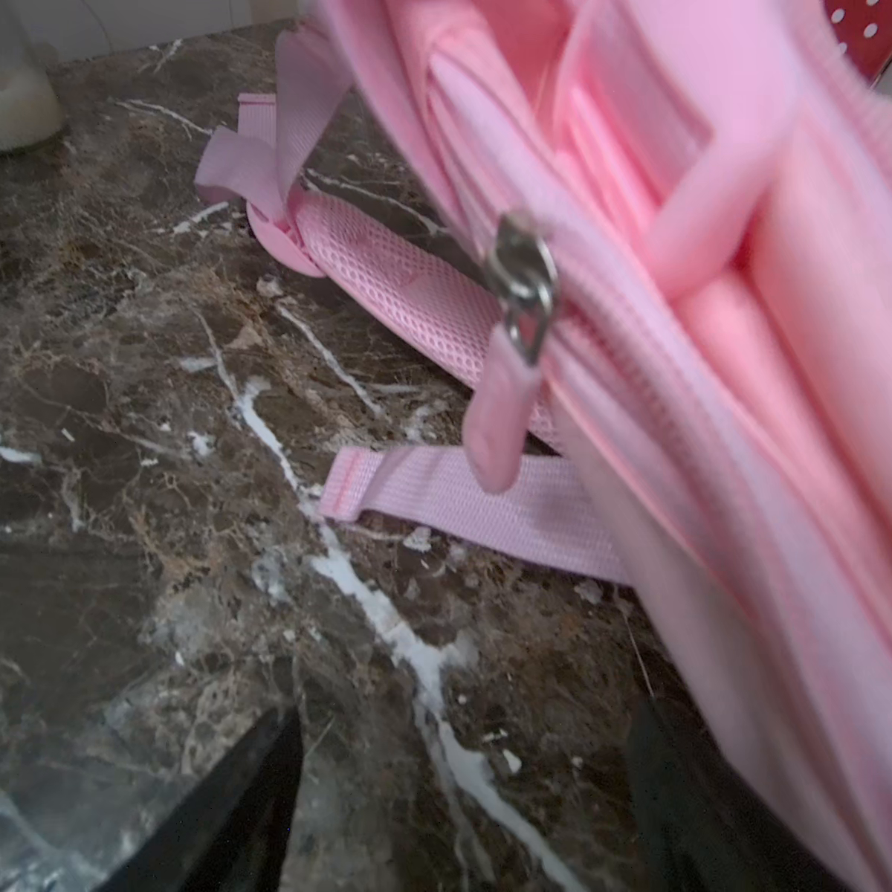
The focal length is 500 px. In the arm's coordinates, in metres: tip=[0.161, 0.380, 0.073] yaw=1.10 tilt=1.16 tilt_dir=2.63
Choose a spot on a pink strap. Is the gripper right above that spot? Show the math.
Pink strap: pixel (523, 534)
Spot straight below the gripper: (449, 782)
Offset right in the picture ≈ 0.024 m
Offset up in the picture ≈ 0.069 m
Picture right, in the arm's axes = (cos(yaw), sin(yaw)) = (cos(1.10), sin(1.10)) = (0.454, 0.891)
Picture up, in the arm's axes = (-sin(yaw), cos(yaw)) = (-0.891, 0.454)
Move = offset right * picture right + offset up * picture up = 0.024 * (0.454, 0.891) + 0.069 * (-0.891, 0.454) = (-0.051, 0.053) m
New position = tip + move = (0.161, 0.380) + (-0.051, 0.053) = (0.110, 0.433) m
Distance to move = sqrt((-0.051)^2 + 0.053^2) = 0.074 m
Lined up (within 0.02 m)? 0.074 >= 0.02, so no
